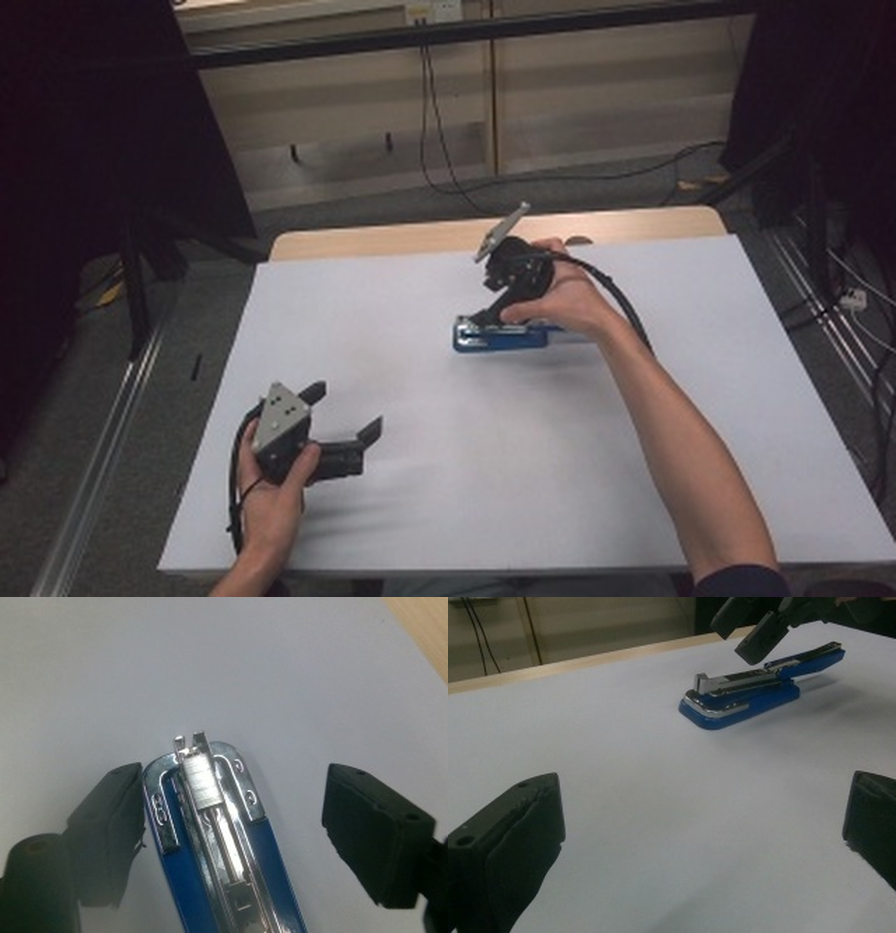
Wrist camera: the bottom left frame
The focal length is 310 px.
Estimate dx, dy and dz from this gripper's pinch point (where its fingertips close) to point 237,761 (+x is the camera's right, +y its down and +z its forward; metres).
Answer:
(0.004, -0.008, 0.043)

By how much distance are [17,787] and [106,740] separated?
54mm

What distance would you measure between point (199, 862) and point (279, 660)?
139 mm

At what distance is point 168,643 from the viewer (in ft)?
0.655

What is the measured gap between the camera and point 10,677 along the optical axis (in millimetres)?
181

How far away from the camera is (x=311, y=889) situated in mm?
154

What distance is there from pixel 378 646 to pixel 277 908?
183 millimetres

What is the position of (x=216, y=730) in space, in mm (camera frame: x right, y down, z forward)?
(-5, -20, 180)

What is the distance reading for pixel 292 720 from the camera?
187 mm

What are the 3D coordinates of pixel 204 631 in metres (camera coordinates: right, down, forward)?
(-0.013, -0.091, 0.206)

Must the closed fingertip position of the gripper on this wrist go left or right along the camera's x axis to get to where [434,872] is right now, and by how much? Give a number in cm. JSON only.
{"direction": "right", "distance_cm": 4.2}

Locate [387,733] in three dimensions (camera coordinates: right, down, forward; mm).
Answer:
(98, -19, 189)

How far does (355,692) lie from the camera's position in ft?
0.649

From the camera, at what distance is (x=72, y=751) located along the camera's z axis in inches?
6.59

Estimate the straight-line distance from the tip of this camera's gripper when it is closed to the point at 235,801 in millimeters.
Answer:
38

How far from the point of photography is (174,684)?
189 mm

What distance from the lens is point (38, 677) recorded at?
183mm

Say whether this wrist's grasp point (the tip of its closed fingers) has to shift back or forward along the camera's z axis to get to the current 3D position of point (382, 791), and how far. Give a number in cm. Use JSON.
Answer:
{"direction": "back", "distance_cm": 3.2}

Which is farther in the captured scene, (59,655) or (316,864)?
(59,655)

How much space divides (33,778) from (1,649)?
3.76 inches

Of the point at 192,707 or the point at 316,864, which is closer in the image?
the point at 316,864

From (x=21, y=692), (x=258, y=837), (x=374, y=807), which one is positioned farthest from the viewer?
(x=21, y=692)

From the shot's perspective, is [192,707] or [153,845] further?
[192,707]

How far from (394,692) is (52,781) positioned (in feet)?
0.700

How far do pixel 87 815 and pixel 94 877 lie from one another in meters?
0.014

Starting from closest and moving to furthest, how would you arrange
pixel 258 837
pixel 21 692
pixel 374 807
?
pixel 374 807, pixel 258 837, pixel 21 692

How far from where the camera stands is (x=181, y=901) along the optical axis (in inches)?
5.41
